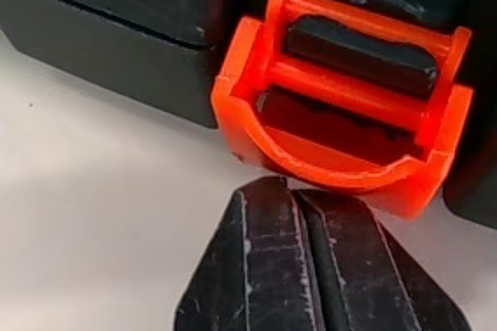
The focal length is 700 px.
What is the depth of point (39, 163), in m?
0.114
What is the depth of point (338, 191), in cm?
8.7
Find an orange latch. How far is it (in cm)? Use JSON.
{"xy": [335, 130], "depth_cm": 8.7}
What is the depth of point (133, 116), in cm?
11.8
